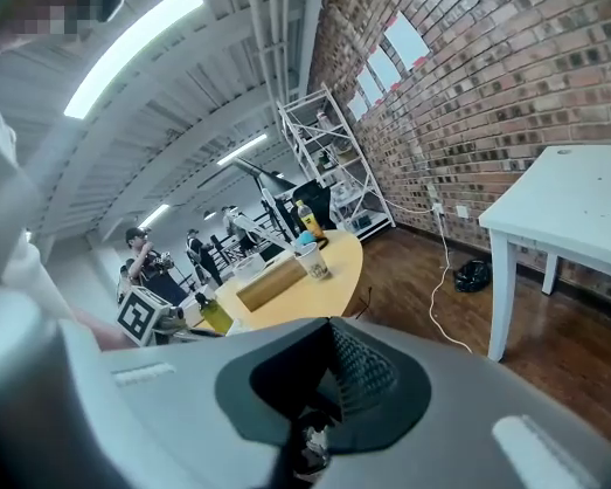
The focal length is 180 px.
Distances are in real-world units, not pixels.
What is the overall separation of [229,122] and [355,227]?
9.329ft

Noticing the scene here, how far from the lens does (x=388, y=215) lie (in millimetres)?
2123

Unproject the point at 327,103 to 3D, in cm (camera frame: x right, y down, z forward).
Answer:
(23.6, -178.7, 184.0)

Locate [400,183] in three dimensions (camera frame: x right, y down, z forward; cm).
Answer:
(92.8, -60.5, 152.3)

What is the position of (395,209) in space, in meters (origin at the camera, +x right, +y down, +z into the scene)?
(1.090, -0.415, 1.943)

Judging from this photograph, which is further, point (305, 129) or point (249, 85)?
point (249, 85)

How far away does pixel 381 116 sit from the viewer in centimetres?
117.9

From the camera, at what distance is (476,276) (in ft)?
2.608

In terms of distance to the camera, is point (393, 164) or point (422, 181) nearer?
point (422, 181)

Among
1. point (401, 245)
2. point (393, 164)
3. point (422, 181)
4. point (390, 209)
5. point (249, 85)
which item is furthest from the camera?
point (249, 85)

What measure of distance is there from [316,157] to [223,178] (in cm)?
284.0

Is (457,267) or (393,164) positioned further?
(393,164)

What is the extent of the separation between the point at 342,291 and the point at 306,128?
1974 millimetres

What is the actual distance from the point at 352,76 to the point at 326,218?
4.751 ft

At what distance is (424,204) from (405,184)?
27.1 centimetres

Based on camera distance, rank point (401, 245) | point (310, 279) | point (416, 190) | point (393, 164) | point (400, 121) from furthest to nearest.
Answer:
point (401, 245) > point (393, 164) > point (416, 190) > point (400, 121) > point (310, 279)

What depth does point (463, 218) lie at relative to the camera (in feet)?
3.120

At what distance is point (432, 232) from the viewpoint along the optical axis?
4.624 feet

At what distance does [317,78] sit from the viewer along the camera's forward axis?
172.8 centimetres

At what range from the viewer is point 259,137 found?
336.3 cm

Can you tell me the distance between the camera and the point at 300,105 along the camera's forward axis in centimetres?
171.4

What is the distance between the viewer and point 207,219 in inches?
167.02

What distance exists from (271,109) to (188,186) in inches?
104.18
